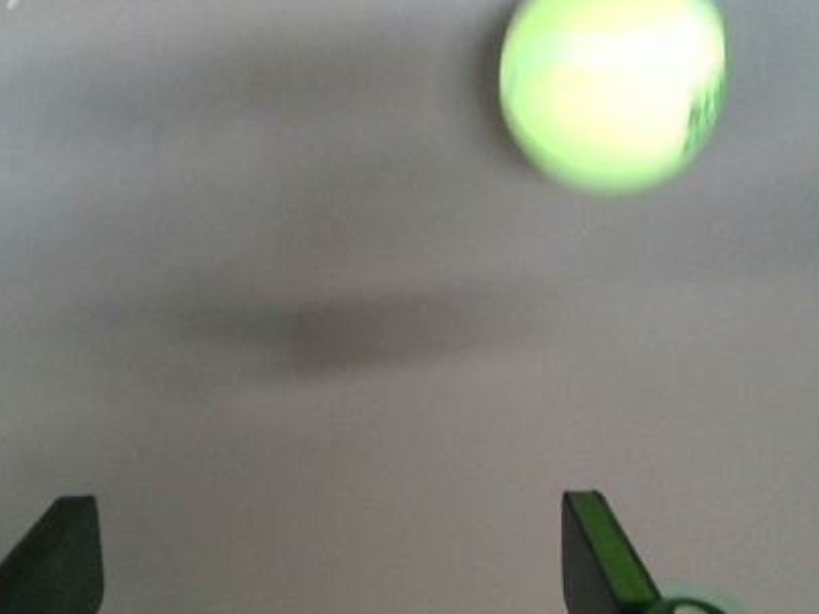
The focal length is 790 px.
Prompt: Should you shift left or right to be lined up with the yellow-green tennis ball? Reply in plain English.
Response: Should be right.

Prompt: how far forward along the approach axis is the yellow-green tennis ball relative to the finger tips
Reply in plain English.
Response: 7.2 cm more.

